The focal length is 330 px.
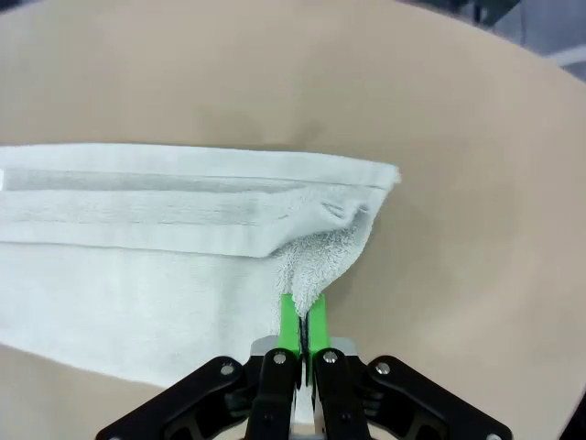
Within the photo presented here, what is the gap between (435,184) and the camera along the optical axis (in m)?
0.20

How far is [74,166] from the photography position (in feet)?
0.58

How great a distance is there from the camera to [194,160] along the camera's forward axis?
0.584 feet

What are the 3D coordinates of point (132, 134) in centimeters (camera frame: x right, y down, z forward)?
(-10.0, -5.7, 18.3)

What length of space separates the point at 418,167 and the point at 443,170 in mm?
19

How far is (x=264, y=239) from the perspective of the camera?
17.8 cm

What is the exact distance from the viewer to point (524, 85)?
192 mm

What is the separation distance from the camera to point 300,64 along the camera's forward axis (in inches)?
7.16

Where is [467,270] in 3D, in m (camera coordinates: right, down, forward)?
(0.127, 0.032, 0.219)

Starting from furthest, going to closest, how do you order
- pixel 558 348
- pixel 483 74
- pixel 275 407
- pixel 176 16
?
pixel 558 348
pixel 483 74
pixel 176 16
pixel 275 407

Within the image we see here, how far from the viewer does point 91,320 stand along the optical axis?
0.19 metres

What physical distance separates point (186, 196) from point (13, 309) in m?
0.18

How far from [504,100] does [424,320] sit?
0.567ft

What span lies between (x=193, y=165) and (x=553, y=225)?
0.28 metres

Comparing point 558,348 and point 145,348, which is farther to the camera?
point 558,348

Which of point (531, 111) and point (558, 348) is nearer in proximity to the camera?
point (531, 111)

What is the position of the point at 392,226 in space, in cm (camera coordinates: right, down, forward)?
(6.3, 0.0, 20.7)

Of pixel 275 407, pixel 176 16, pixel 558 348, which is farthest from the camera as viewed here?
pixel 558 348

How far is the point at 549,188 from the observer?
0.691ft

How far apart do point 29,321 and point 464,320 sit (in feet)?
1.11

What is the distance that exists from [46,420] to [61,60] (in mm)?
331

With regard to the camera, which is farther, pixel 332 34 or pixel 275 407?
pixel 332 34

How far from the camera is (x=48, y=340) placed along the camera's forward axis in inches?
7.59
